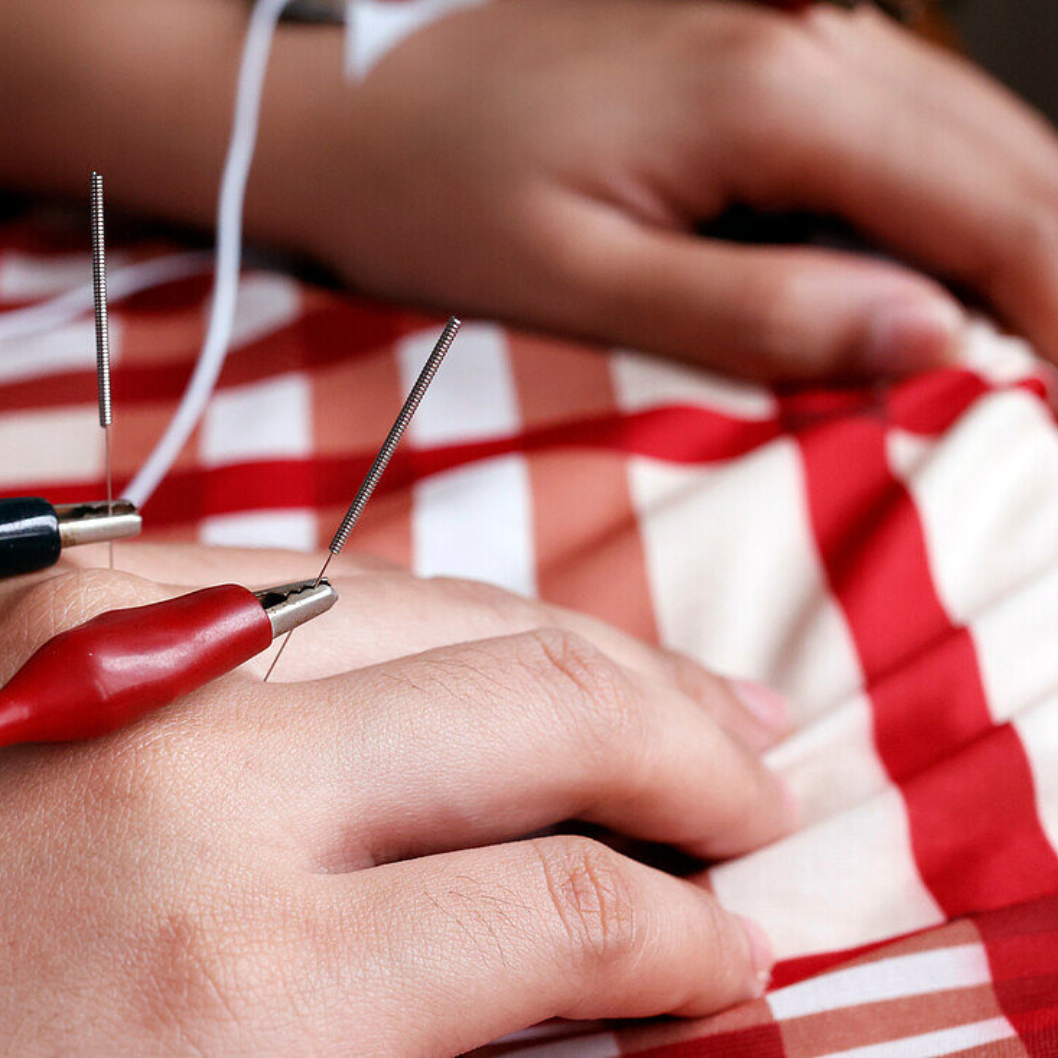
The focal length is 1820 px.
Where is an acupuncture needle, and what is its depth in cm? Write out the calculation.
Position in the image: (101, 342)
Endpoints: (95, 173), (114, 567)
Size in pixels = √((114 - 95)² + (567 - 173)²) = 394 px
Real size ≈ 4.2 cm
Depth = focal length · real size / size in pixels = 1820 · 4.2 / 394 = 19.4 cm
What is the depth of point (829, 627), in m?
0.237
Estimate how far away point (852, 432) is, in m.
0.263
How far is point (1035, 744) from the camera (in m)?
0.214
